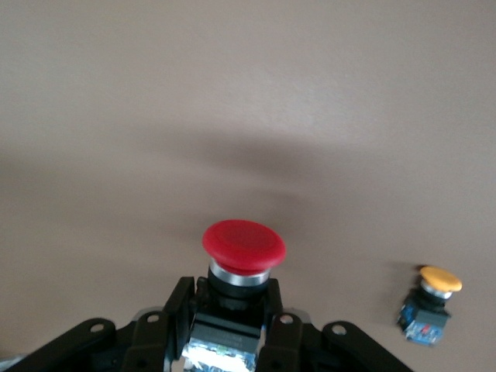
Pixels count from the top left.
What does the yellow-capped button measure lengthwise?
Answer:
about 8.5 cm
What's the distance from my viewpoint to the yellow-capped button?
Answer:
about 31.7 cm
